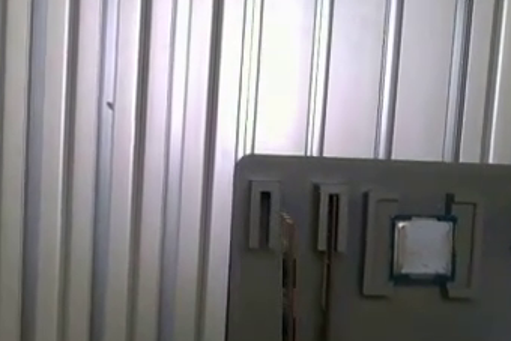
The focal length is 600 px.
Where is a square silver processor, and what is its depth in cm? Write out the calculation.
Position in the image: (420, 238)
Opposite edges: (393, 248), (453, 248)
Size in the image = 453 - 393 = 60 px
True size ~ 3.3 cm
Depth = focal length * true size / size in the image = 600 * 3.3 / 60 = 33.0 cm
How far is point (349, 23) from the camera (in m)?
0.330
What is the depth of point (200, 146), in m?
0.334
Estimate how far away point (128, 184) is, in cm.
33.6
